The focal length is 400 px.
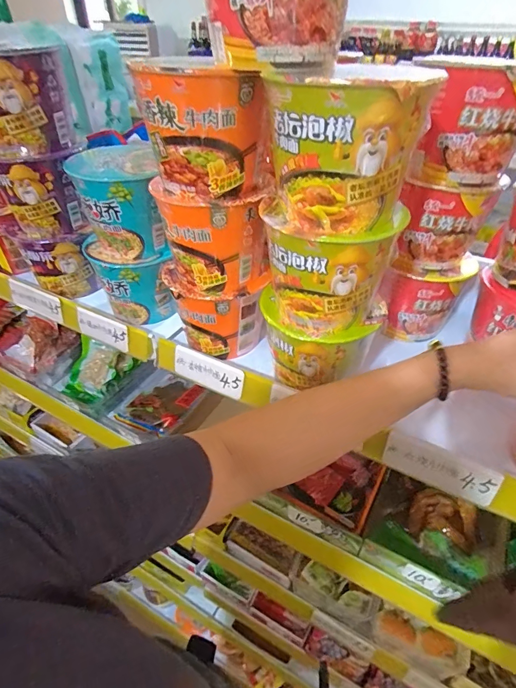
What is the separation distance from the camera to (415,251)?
481 mm

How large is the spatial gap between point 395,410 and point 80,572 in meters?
0.25

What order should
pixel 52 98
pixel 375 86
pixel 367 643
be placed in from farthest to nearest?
1. pixel 367 643
2. pixel 52 98
3. pixel 375 86

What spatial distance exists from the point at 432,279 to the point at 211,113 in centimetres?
31.1

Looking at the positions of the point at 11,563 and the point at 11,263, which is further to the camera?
the point at 11,263

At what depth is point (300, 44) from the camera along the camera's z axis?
29.3cm

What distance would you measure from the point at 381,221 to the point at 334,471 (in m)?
0.48

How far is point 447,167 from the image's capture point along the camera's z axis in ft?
1.36

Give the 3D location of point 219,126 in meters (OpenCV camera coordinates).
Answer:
(-0.033, -0.187, 0.342)

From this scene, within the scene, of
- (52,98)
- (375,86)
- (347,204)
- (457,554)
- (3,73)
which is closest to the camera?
(375,86)

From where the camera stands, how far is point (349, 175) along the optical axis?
0.968 feet

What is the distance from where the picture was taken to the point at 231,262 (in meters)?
0.43

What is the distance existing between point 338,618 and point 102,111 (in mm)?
1187

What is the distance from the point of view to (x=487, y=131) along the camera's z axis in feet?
1.25

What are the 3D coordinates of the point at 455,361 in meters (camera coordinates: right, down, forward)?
(0.155, 0.014, 0.312)

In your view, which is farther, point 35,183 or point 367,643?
point 367,643

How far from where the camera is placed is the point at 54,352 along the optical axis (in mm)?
876

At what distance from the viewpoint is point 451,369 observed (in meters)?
0.31

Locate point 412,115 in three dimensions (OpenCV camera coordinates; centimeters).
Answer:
(10.7, -15.8, 27.6)

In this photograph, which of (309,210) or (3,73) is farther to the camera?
(3,73)

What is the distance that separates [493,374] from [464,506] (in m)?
0.43

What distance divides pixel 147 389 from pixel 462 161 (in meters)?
0.71

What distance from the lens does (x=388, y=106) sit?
0.856ft
